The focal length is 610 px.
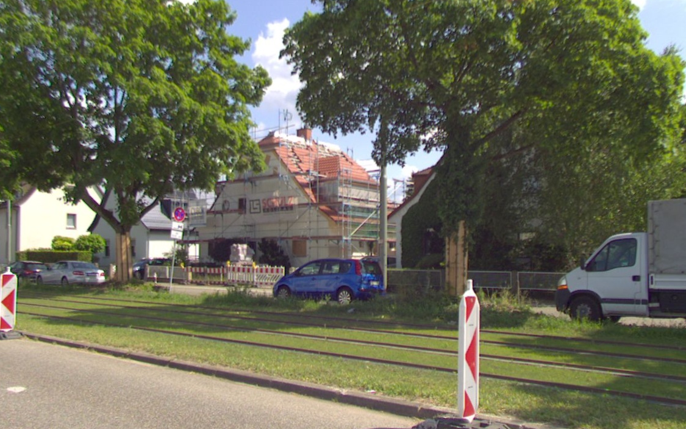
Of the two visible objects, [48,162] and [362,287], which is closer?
[362,287]

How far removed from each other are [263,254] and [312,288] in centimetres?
1938

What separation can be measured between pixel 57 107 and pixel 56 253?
93.7ft

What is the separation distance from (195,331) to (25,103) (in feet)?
51.2

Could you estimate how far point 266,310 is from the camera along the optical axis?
57.7ft

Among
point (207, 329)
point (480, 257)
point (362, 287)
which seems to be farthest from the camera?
point (480, 257)

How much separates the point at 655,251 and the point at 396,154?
7.90 meters

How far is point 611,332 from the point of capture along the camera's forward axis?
12226mm

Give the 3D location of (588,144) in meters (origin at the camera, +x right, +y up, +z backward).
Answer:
(5.60, 1.54, -14.31)

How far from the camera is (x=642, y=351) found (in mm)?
10073

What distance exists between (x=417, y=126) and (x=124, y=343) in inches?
563

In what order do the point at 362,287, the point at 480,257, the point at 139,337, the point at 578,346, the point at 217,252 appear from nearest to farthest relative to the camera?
1. the point at 578,346
2. the point at 139,337
3. the point at 362,287
4. the point at 480,257
5. the point at 217,252

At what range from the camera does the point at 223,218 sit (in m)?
43.3

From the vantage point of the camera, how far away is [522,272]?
83.3 feet

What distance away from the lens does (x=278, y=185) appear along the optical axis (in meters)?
40.1

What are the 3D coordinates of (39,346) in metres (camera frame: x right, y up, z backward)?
(-5.24, -2.22, -10.19)

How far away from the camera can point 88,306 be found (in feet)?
63.5

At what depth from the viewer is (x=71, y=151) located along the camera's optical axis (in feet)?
82.5

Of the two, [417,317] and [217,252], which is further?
[217,252]

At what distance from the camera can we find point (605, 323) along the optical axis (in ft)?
43.8

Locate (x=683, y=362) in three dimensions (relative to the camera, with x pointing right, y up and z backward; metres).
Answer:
(4.97, -2.12, -9.08)

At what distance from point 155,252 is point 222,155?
2204cm

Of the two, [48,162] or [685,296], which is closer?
[685,296]
